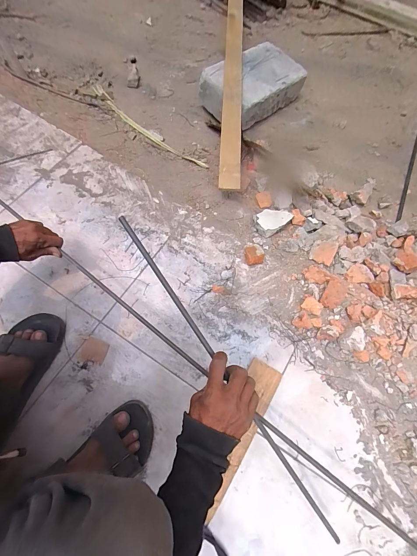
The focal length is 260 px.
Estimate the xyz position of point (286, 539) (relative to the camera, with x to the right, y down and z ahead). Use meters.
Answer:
(0.138, 0.465, 0.467)

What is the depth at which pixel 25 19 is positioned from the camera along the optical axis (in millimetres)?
1015

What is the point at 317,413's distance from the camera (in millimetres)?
545

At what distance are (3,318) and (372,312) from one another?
834mm

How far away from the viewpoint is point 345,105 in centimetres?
94.5

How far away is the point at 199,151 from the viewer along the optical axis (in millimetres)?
854

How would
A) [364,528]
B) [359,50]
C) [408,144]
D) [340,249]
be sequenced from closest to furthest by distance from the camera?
1. [364,528]
2. [340,249]
3. [408,144]
4. [359,50]

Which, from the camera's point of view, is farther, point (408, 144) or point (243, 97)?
point (408, 144)

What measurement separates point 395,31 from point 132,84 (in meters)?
1.12

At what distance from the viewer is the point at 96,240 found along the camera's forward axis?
659 millimetres

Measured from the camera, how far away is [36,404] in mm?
525

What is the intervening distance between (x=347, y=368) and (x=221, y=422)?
37.9 cm

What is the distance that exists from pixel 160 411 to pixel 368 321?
492 mm

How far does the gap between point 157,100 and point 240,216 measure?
1.883 feet

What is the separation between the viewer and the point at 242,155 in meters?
0.82

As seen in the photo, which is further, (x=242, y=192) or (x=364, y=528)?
(x=242, y=192)

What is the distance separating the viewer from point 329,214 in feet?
2.50

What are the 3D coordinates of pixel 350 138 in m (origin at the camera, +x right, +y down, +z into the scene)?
(0.483, -0.477, 0.897)

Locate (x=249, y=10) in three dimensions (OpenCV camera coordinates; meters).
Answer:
(0.167, -1.084, 1.065)

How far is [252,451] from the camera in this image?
1.677 feet

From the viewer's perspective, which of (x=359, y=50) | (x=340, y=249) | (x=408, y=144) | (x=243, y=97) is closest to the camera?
(x=340, y=249)

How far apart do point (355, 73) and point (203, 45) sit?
603 millimetres

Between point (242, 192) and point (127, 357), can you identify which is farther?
point (242, 192)
